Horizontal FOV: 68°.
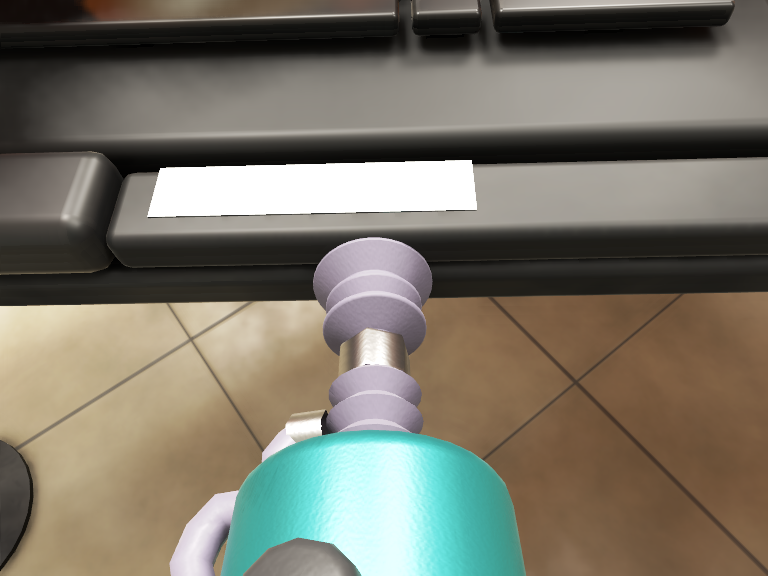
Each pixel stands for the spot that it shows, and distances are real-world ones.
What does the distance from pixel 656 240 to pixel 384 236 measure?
0.053 m

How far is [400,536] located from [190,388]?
81.7cm

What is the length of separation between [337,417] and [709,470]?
80.4 centimetres

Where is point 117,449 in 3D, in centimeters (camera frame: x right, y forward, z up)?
(-36.2, 77.9, -22.0)

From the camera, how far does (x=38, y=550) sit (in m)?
0.716

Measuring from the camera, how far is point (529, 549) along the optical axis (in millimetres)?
698

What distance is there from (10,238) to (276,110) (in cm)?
5.9

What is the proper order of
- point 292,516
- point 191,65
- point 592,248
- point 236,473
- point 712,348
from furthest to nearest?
1. point 712,348
2. point 236,473
3. point 191,65
4. point 592,248
5. point 292,516

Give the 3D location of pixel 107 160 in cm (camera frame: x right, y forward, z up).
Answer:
(-5.8, 12.0, 2.7)

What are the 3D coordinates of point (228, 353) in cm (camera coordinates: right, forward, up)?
(-23.0, 84.7, -9.7)

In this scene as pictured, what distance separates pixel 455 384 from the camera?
2.657ft

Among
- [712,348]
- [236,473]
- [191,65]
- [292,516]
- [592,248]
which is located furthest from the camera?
[712,348]

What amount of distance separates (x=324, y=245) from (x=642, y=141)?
0.072 metres

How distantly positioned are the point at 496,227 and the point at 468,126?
0.026 metres

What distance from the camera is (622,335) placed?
33.07 inches

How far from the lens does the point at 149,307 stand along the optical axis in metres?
0.892

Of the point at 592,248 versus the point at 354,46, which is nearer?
the point at 592,248

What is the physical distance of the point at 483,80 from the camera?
130mm

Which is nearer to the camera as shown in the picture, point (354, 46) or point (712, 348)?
point (354, 46)

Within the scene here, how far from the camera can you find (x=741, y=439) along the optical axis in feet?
2.484

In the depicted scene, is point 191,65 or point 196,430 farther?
point 196,430

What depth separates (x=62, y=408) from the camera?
811 millimetres

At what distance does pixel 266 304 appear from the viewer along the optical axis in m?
0.887
